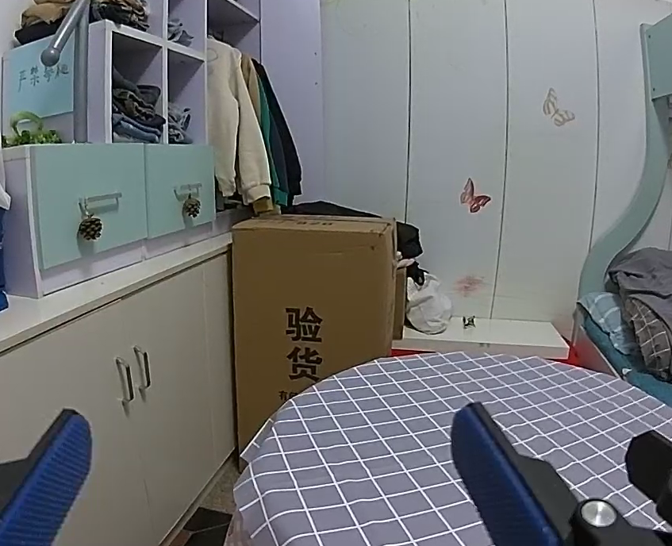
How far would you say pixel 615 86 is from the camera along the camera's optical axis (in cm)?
167.5

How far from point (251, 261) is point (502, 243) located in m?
1.07

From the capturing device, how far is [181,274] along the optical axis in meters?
1.13

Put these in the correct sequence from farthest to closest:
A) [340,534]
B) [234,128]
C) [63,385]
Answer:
[234,128], [63,385], [340,534]

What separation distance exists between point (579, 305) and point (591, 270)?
15.3cm

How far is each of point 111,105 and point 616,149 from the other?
6.016ft

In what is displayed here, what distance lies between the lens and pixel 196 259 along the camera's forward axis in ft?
3.97

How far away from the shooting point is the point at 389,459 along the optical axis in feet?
1.62

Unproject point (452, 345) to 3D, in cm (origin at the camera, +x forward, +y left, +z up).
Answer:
(170.6, -42.2, -25.7)

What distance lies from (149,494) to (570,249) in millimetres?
1750

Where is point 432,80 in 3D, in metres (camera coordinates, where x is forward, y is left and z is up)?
(1.825, -0.401, 0.763)

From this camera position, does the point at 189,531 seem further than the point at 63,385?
Yes

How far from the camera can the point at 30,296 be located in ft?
2.62

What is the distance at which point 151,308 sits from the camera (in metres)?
1.01

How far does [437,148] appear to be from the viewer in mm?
1877

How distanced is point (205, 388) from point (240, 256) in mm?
386

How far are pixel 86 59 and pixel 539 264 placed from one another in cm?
175.0

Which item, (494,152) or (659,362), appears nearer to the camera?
(659,362)

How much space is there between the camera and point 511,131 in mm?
1807

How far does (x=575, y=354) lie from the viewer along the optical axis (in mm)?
1790

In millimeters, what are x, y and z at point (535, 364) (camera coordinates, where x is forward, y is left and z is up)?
(729, -324, -143)

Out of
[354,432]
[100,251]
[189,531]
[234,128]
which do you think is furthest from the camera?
[234,128]
